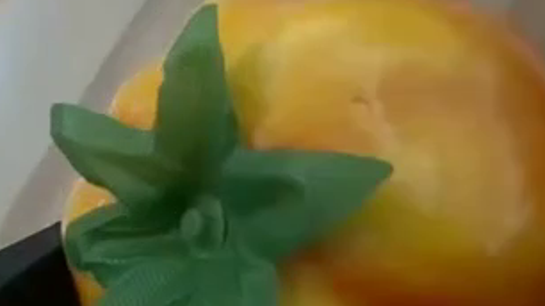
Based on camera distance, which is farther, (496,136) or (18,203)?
(18,203)

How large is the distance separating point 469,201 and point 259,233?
2.4 cm

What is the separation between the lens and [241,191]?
2.68 inches

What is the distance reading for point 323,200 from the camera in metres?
0.06

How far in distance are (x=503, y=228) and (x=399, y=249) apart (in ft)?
0.04

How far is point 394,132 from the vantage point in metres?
0.07

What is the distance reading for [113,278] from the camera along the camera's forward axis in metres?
0.07

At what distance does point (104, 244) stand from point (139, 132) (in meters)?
0.01

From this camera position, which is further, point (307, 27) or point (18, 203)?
point (18, 203)

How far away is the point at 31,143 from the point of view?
14.9 centimetres

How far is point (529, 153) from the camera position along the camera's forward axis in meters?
0.07

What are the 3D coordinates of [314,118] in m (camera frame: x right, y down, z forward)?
(0.005, -0.004, 0.070)

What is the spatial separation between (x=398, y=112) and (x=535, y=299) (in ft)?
0.09

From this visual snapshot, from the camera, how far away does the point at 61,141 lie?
0.243ft

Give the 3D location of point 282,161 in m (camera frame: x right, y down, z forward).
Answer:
(0.001, 0.001, 0.067)

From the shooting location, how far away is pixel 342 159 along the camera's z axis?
0.215 ft

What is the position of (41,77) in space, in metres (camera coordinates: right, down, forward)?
(-0.063, -0.021, 0.155)

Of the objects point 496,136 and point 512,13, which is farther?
point 512,13

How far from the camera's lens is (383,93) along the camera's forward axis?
70 millimetres

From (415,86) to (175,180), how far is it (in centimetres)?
3.2

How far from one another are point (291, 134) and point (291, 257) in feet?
0.05
